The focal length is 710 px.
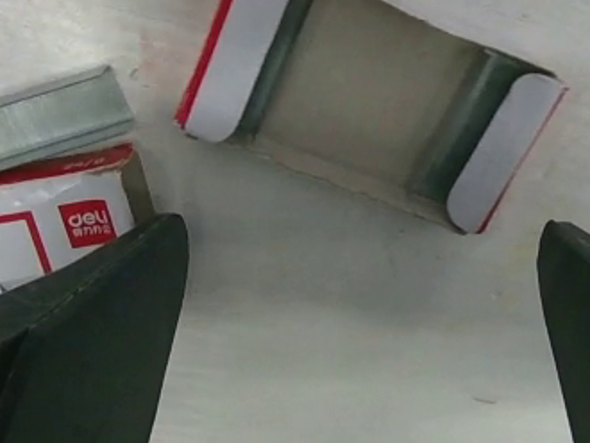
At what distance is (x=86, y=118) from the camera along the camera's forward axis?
0.479 feet

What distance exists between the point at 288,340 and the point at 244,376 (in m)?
0.01

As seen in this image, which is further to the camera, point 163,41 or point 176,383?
point 176,383

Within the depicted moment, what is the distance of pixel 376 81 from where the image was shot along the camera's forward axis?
14.3cm

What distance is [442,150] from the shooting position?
14.9cm

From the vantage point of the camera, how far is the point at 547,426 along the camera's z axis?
0.19m

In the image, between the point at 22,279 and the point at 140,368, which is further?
the point at 22,279

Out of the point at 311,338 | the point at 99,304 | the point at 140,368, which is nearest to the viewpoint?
the point at 99,304

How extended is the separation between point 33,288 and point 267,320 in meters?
0.07

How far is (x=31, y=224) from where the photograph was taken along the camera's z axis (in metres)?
0.15

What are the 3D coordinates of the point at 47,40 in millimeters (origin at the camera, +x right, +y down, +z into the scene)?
(-48, -35, 139)

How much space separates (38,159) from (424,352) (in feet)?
0.33

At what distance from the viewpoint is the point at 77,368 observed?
0.10 m

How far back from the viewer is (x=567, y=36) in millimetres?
139

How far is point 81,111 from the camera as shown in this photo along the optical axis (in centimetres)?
14.5

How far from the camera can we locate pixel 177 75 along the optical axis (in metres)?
0.14

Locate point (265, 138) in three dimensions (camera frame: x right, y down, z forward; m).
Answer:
(-0.006, -0.017, 0.147)

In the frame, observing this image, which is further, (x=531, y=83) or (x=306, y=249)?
(x=306, y=249)

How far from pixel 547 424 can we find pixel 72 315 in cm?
14.2

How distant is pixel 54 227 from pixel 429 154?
7.9cm

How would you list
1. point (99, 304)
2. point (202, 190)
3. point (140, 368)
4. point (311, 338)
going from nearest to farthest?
point (99, 304) < point (140, 368) < point (202, 190) < point (311, 338)

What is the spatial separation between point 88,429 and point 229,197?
0.06 m

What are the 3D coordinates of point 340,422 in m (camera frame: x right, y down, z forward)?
(0.012, 0.052, 0.189)
